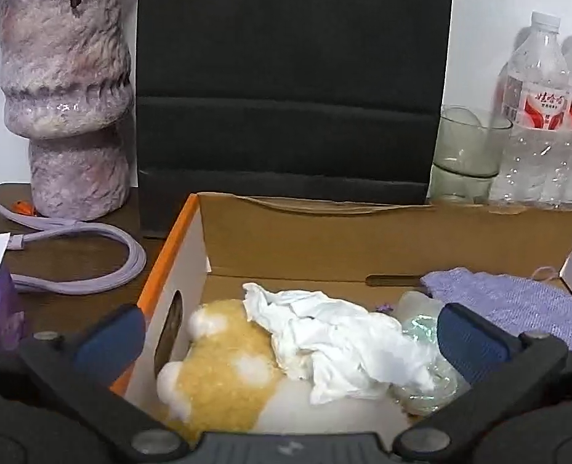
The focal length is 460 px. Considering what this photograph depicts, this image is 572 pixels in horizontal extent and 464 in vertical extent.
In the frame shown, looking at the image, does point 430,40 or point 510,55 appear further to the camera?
point 510,55

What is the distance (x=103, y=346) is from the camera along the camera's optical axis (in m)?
0.111

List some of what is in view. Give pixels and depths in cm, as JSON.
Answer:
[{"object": "orange-edged cardboard box", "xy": [393, 236], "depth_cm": 34.5}]

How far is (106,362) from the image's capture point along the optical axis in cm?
11.2

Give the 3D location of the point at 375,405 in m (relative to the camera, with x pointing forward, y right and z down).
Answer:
(0.198, 0.041, 0.080)

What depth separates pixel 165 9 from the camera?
0.327m

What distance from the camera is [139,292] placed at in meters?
0.345

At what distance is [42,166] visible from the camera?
403mm

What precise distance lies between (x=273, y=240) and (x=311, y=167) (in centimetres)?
8.1

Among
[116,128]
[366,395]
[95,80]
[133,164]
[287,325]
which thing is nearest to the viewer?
[366,395]

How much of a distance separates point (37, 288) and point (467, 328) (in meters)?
0.322

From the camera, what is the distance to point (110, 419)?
6.7 cm

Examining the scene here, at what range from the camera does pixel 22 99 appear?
35.1 centimetres

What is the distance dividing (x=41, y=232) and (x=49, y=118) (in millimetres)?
108

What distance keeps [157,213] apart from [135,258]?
2.06 inches

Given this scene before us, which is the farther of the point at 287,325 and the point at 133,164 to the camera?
the point at 133,164

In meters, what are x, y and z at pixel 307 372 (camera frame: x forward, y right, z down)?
(0.207, 0.010, 0.066)

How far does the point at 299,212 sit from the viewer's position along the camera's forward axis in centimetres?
33.8
